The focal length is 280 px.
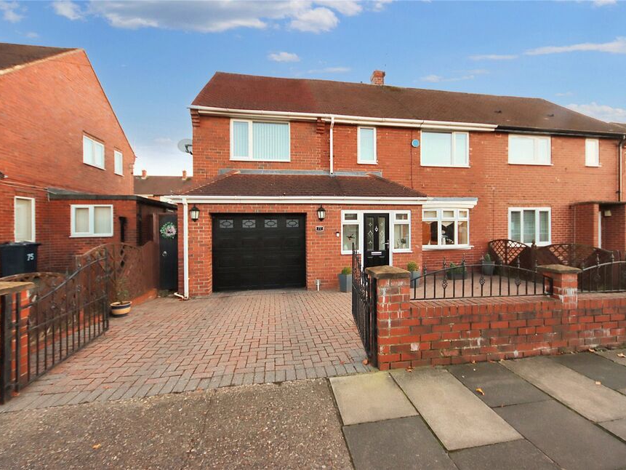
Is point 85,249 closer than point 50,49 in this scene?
Yes

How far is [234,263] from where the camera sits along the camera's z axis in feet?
27.8

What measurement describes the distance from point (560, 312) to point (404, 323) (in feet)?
7.39

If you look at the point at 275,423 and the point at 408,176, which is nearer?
the point at 275,423

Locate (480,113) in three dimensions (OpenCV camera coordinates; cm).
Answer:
(710, -516, 1172)

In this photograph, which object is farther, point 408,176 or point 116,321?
point 408,176

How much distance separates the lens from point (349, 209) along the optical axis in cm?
857

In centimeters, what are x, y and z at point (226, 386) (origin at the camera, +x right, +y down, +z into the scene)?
(-96, 170, 323)

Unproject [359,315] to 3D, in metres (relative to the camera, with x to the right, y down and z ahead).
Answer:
(0.74, 1.26, 4.43)

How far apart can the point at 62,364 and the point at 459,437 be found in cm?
482

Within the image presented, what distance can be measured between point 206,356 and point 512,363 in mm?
4060

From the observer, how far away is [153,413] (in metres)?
2.80

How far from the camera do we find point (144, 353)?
4223mm

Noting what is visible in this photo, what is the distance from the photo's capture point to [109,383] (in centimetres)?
340

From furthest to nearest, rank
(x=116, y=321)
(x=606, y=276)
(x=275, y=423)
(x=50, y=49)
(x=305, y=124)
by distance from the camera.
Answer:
(x=50, y=49)
(x=305, y=124)
(x=606, y=276)
(x=116, y=321)
(x=275, y=423)

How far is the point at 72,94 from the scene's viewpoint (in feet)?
40.2

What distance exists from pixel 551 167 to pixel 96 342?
49.8 ft

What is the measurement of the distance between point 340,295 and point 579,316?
4.86m

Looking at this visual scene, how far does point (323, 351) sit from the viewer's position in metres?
4.08

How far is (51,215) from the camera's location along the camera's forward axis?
33.4 ft

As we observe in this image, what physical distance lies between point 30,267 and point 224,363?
9.15m

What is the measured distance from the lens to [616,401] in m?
2.73

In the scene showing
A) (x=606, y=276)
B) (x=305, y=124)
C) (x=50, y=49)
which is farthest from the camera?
(x=50, y=49)
